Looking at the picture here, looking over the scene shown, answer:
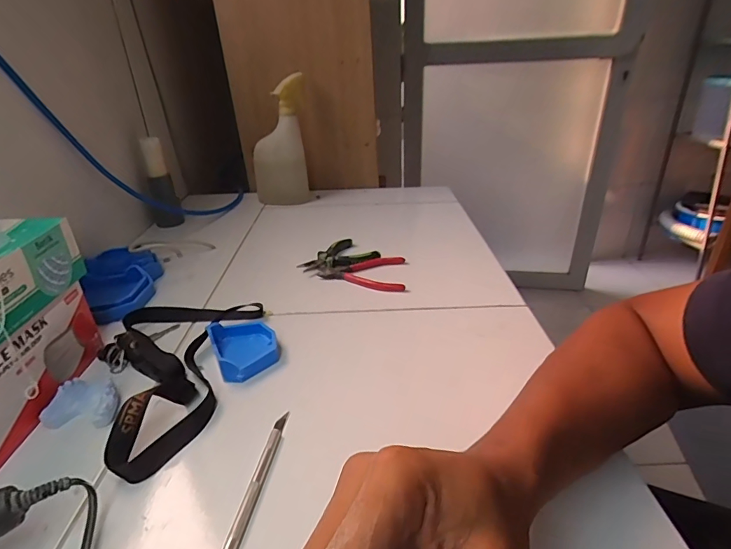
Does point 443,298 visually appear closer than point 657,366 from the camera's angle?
No

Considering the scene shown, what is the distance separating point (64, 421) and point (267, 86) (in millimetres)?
684

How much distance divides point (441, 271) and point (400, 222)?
0.646ft

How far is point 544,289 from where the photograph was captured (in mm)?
1887

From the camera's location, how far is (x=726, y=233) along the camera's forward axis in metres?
1.62

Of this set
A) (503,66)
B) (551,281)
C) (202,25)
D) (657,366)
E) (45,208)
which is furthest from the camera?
(551,281)

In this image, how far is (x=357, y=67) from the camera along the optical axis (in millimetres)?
819

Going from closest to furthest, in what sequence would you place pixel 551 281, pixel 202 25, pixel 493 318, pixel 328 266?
pixel 493 318
pixel 328 266
pixel 202 25
pixel 551 281

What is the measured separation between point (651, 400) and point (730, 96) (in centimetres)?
190.5

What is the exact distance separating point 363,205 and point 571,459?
0.66 meters

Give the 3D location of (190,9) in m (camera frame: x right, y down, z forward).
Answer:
(-0.348, -0.527, 0.852)

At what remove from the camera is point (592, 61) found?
150.8 cm

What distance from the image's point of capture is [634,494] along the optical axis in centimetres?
29.4

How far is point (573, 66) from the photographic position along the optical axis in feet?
5.12

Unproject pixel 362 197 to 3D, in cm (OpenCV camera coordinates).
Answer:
(-0.7, -16.4, 91.5)

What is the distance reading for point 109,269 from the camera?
565 mm

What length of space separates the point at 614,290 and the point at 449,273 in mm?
1630

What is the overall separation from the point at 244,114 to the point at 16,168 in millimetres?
390

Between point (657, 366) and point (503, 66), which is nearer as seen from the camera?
point (657, 366)

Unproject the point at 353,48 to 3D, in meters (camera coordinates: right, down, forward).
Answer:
(-0.021, -0.416, 0.788)

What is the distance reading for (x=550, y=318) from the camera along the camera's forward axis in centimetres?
180.3

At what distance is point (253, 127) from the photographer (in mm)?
879

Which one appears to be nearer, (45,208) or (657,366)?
(657,366)
